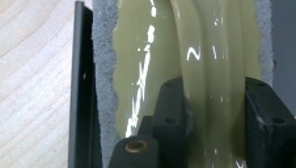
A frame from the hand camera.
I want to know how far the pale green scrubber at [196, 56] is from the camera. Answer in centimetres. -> 8.8
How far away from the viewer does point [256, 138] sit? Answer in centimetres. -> 7.9
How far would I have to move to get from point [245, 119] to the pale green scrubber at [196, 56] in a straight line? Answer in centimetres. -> 2.6
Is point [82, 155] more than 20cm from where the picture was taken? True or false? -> False.
